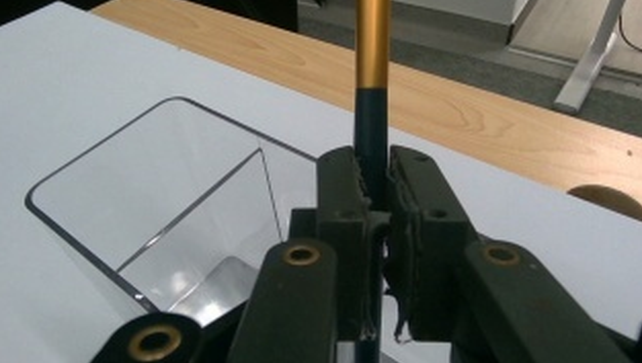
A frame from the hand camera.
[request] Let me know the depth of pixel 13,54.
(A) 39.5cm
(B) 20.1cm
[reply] (A)
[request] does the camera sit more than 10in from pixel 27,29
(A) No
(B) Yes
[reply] (B)
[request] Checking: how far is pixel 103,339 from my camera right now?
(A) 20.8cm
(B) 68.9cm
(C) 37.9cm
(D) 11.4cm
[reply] (A)
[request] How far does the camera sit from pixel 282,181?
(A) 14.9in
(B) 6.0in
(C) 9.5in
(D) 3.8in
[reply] (B)
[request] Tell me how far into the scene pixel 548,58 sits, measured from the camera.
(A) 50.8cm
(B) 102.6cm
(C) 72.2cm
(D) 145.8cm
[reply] (D)
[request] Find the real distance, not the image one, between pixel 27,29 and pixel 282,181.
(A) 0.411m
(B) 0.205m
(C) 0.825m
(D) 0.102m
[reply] (A)
